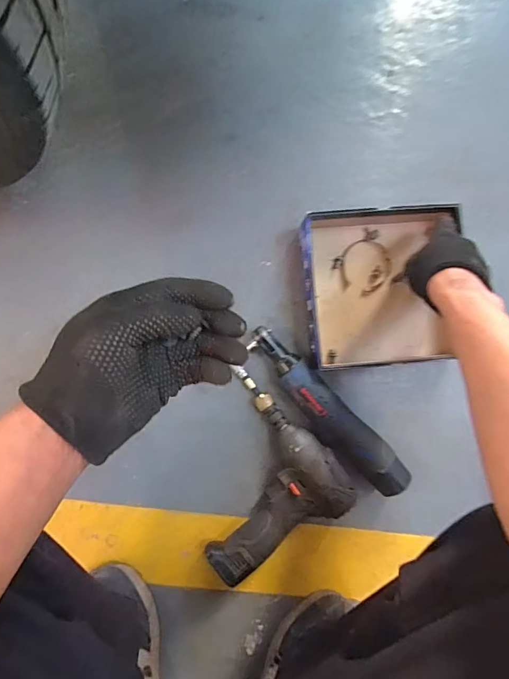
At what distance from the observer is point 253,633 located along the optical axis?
0.555 m

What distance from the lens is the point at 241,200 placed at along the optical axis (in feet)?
1.900

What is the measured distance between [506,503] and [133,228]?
1.733ft

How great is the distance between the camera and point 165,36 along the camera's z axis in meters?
0.579

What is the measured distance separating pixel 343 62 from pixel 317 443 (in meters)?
0.541

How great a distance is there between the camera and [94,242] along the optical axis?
22.52 inches

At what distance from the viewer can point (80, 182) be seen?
0.573 metres

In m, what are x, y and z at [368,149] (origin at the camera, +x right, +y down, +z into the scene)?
(0.167, -0.279, 0.601)

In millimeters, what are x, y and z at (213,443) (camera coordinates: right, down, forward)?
(-56, 144, 567)

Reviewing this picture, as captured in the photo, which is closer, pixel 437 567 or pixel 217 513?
pixel 437 567

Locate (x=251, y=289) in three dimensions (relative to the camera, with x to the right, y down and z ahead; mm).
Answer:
(-4, -70, 578)

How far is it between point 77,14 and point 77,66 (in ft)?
0.222

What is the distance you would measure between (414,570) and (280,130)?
0.553m

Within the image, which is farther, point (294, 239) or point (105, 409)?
point (294, 239)

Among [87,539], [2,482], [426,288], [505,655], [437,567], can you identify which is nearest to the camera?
[2,482]

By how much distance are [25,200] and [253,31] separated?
399 millimetres

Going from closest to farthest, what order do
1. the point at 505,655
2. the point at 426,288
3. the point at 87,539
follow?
the point at 505,655
the point at 426,288
the point at 87,539

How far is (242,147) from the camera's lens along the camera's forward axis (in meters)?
0.581

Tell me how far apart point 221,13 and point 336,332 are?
0.478 m

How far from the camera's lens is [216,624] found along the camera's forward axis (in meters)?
0.549

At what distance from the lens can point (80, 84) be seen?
57.2cm

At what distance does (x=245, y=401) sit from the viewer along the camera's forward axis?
56.1 centimetres

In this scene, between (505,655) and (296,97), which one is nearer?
(505,655)
